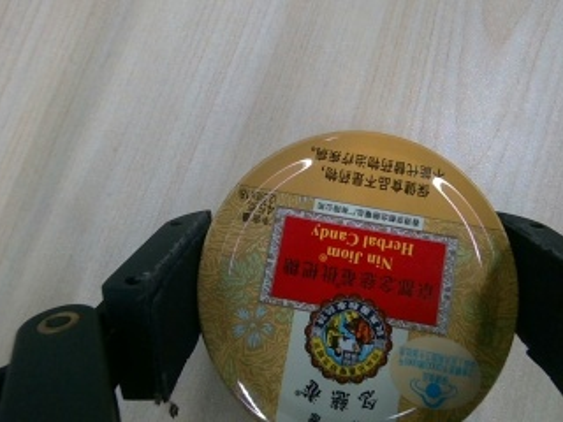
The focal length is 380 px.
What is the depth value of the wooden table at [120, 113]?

12.0 cm

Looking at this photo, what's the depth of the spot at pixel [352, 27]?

12.1 cm

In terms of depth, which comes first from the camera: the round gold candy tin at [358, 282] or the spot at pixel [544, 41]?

the round gold candy tin at [358, 282]

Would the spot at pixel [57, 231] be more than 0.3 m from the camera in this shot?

no

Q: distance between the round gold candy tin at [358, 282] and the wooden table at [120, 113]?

8.9 cm

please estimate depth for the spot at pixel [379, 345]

7.5 cm

